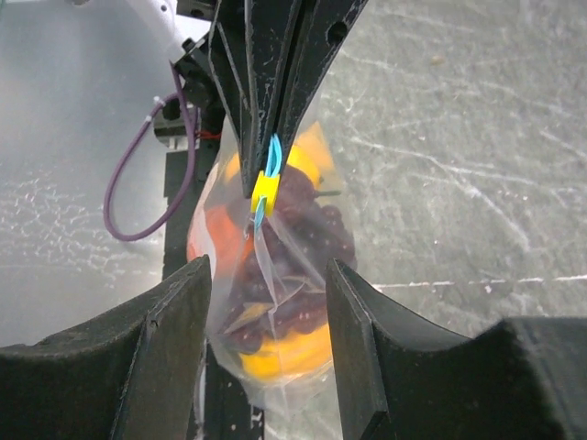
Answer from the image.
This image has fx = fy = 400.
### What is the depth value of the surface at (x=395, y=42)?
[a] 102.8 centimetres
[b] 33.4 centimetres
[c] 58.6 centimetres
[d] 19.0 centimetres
[c] 58.6 centimetres

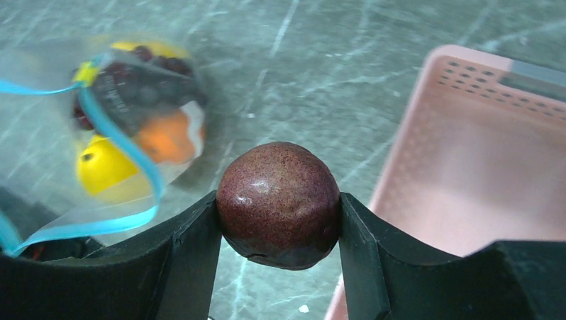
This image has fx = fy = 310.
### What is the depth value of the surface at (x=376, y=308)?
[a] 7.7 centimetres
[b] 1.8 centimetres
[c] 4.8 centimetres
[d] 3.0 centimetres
[a] 7.7 centimetres

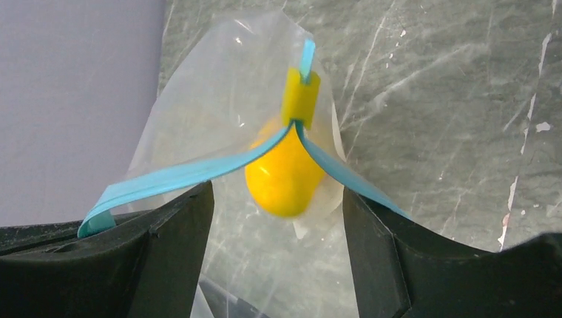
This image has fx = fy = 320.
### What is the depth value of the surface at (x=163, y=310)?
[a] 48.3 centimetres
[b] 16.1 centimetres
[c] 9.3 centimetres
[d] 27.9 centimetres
[c] 9.3 centimetres

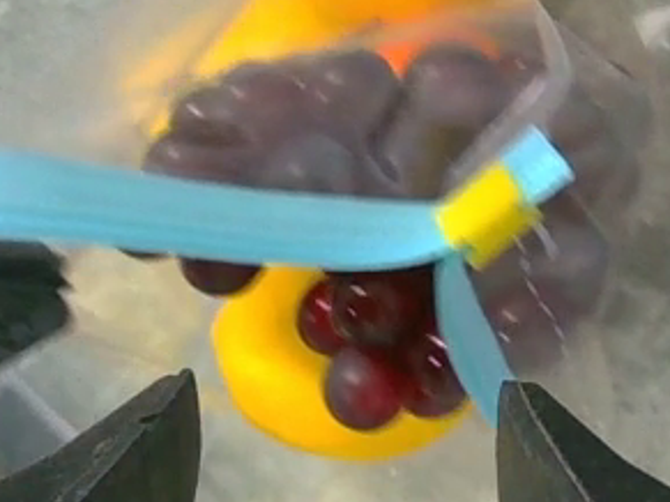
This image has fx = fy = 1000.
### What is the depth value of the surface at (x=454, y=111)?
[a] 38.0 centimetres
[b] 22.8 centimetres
[b] 22.8 centimetres

